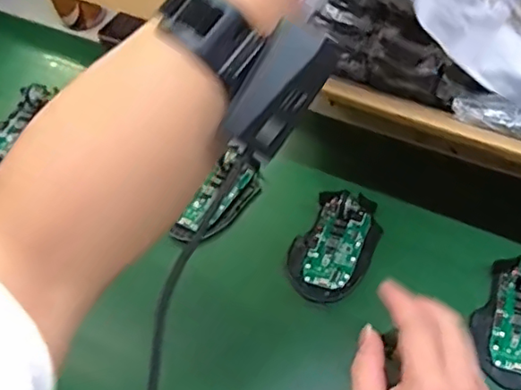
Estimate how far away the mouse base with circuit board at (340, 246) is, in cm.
53.8
